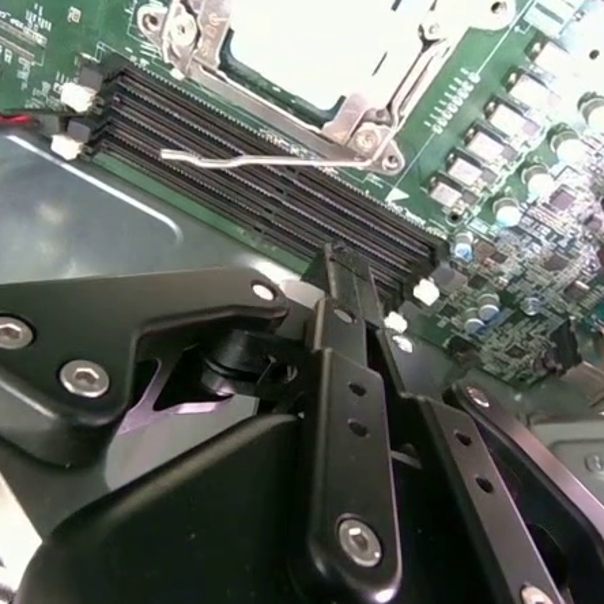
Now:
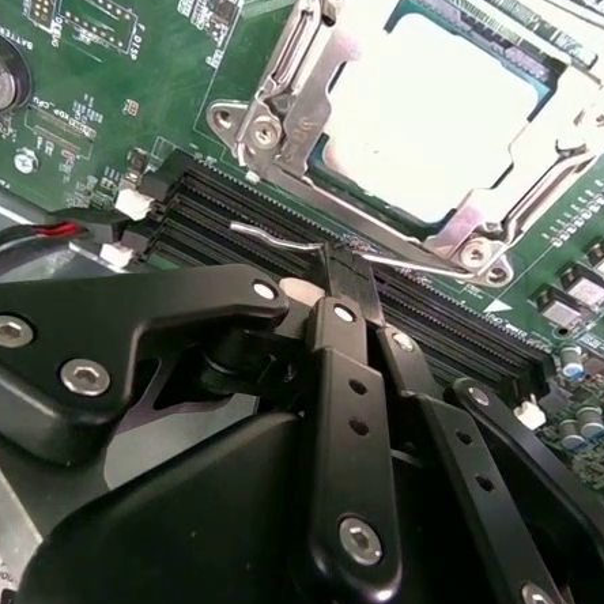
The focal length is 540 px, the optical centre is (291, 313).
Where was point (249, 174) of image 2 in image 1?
[174, 72]
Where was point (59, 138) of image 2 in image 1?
[16, 46]
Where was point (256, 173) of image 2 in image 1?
[181, 72]
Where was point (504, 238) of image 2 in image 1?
[390, 124]
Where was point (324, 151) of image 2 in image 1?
[232, 45]
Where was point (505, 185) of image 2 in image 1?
[383, 72]
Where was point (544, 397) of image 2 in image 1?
[435, 271]
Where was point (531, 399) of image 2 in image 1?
[428, 277]
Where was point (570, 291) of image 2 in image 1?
[450, 172]
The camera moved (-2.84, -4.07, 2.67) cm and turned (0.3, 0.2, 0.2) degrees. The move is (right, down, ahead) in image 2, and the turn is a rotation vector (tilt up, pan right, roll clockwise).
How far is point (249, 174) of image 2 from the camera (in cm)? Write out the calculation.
Match in image 1: (174, 72)
Lens distortion: small
Corrected for the turn = (174, 72) rotated by (-0.3, -0.2, -0.2) degrees = (171, 76)
Disparity in y = 76 - 174 = -98 px
Pixels from centre = 76 - 313 = -237 px
Depth = (focal length * move down - pixels from centre * move ahead) / disparity = (540 * (-4.07) - (-237) * 2.67) / (-98) = (-2197.8 - (-632.79)) / (-98) = -1565.01 / (-98) = 16.0 cm
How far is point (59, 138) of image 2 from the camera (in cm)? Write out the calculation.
Match in image 1: (16, 46)
Lens distortion: small
Corrected for the turn = (16, 46) rotated by (-0.3, -0.2, -0.2) degrees = (13, 50)
Disparity in y = 50 - 138 = -88 px
Pixels from centre = 50 - 313 = -263 px
Depth = (focal length * move down - pixels from centre * move ahead) / disparity = (540 * (-4.07) - (-263) * 2.67) / (-88) = (-2197.8 - (-702.21)) / (-88) = -1495.59 / (-88) = 17.0 cm
